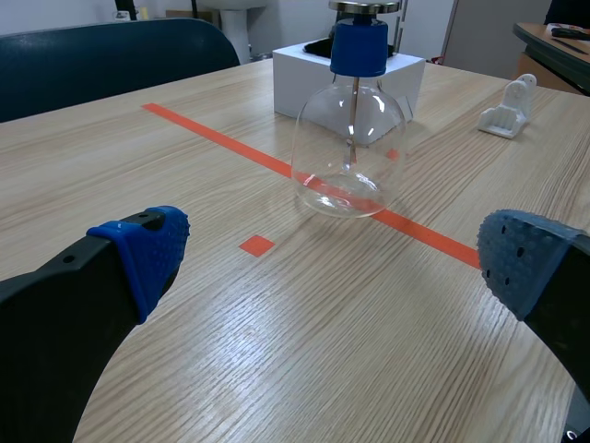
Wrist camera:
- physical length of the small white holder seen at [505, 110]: 8.1 cm
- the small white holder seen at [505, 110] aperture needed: 4.4 cm
